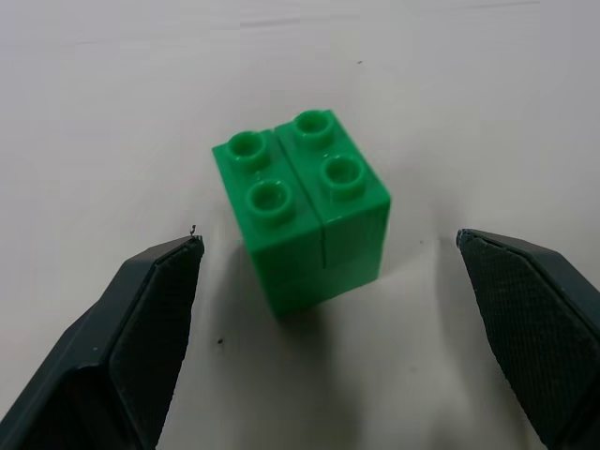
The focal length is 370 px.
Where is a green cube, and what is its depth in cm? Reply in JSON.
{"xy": [309, 201], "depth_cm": 8.0}
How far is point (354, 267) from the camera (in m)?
0.092
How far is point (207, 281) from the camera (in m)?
0.106
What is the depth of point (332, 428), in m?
0.084
